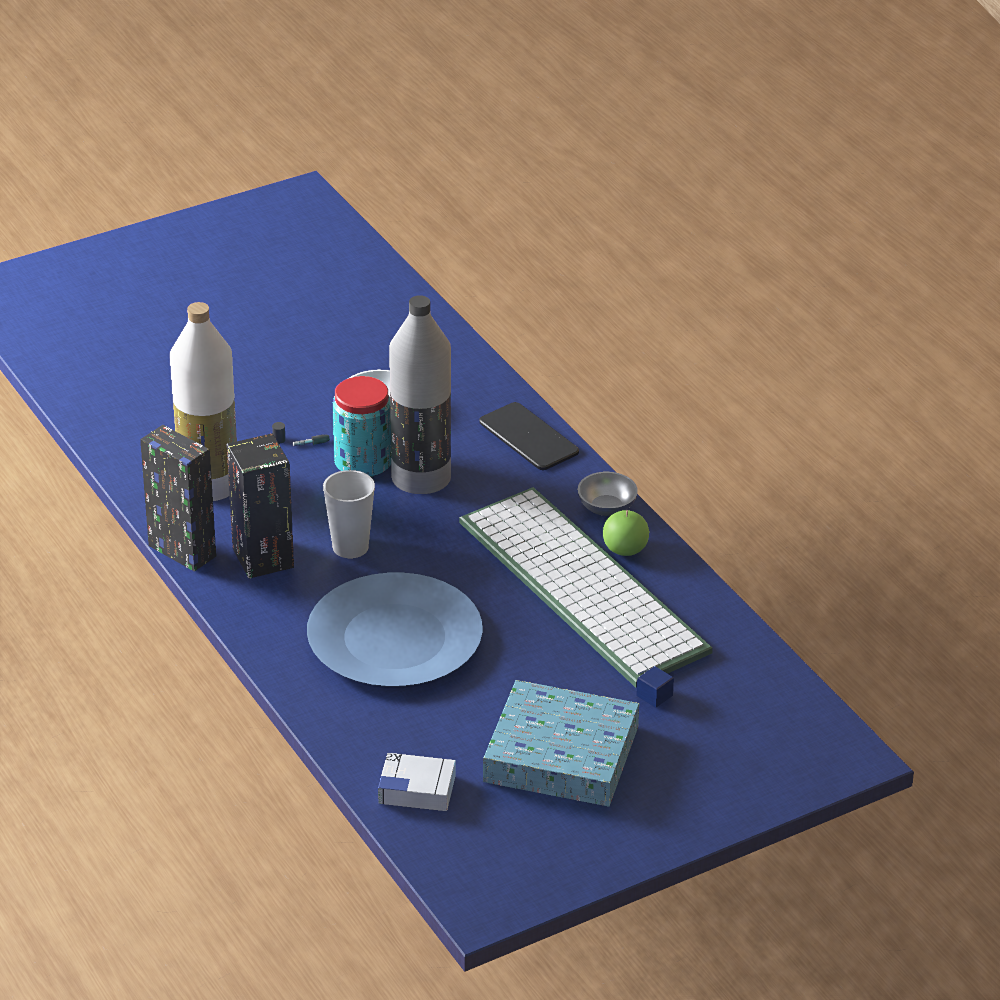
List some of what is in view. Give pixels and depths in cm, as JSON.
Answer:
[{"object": "bowl", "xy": [607, 492], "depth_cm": 456.3}, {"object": "plate", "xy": [394, 629], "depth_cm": 431.8}]

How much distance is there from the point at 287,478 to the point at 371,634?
0.247 meters

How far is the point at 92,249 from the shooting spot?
199.78 inches

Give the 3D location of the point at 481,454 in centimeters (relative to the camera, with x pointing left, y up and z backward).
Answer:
(2.8, 6.8, -464.4)

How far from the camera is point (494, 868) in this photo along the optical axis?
3955 mm

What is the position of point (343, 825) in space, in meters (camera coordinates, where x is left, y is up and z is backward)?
(0.260, -0.541, -5.180)

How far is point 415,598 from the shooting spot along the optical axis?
4.365 m

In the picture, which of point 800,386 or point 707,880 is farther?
point 800,386

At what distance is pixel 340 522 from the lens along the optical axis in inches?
173.28

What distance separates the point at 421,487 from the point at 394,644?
0.345 metres

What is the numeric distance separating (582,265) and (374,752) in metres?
2.550

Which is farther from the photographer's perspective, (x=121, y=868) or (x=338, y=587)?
(x=121, y=868)

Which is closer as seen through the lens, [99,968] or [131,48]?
[99,968]

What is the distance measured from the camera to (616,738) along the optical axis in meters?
4.085

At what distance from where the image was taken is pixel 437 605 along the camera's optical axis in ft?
14.278

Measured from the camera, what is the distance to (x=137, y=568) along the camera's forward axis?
5.710m

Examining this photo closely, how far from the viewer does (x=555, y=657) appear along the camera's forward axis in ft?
14.040

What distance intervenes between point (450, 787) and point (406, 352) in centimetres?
69.8
